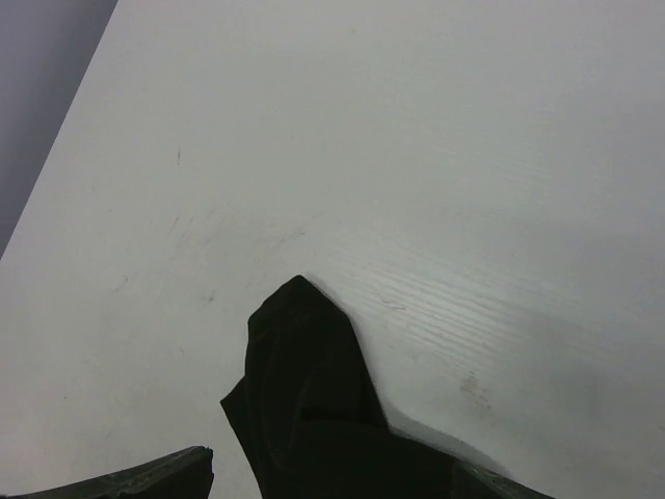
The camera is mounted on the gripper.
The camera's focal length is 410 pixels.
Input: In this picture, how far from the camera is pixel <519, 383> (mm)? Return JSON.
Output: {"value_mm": 202}
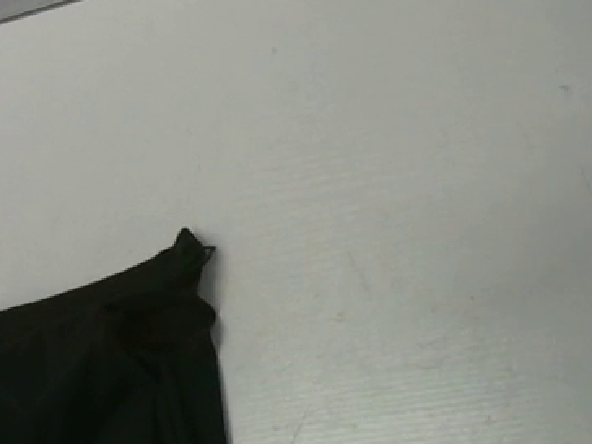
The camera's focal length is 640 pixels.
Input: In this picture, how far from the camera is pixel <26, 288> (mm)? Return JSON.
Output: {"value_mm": 387}
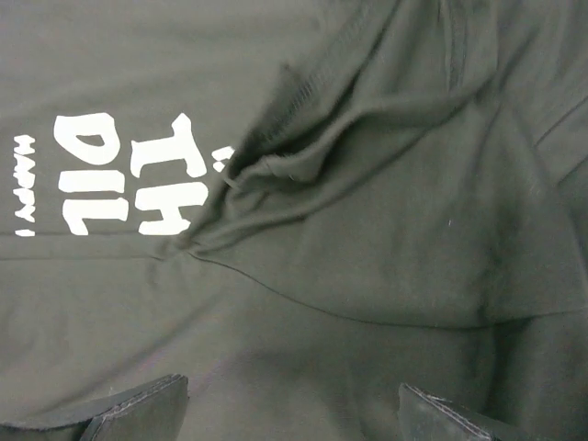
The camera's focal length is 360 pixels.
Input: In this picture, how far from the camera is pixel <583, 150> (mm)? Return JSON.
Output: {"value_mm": 139}
